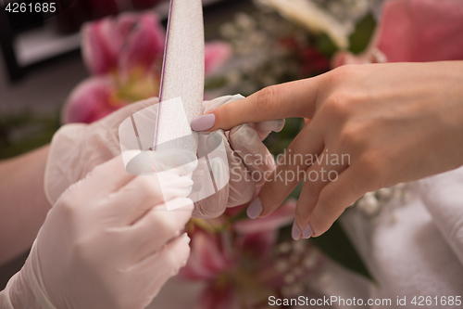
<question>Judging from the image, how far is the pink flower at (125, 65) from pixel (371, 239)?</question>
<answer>It comes to 235 millimetres.</answer>
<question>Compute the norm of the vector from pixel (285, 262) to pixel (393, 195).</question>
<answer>Roughly 98 millimetres.</answer>
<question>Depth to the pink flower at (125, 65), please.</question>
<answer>Maybe 318 millimetres.</answer>
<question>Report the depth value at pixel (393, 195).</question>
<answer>Approximately 306 millimetres.</answer>
